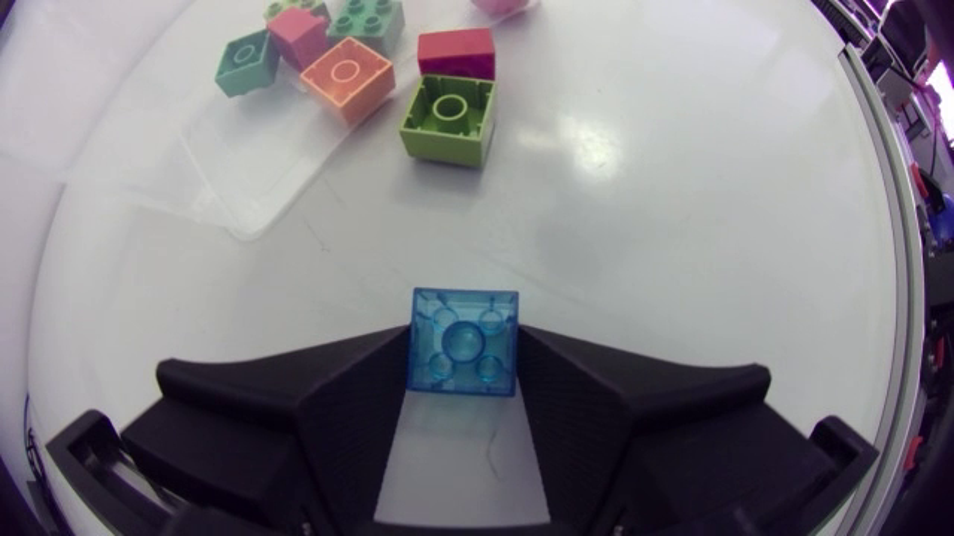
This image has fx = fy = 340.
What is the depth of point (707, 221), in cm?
12.3
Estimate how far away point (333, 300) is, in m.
0.125
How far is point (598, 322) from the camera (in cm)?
11.5
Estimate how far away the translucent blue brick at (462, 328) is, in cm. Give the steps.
Physical size ≈ 3.4 cm
Edges: (460, 394), (464, 291)
Size in pixels = √((464 - 460)² + (394 - 291)²) = 103 px
Distance = focal length × physical size / size in pixels = 340 × 3.4 / 103 = 11.2 cm
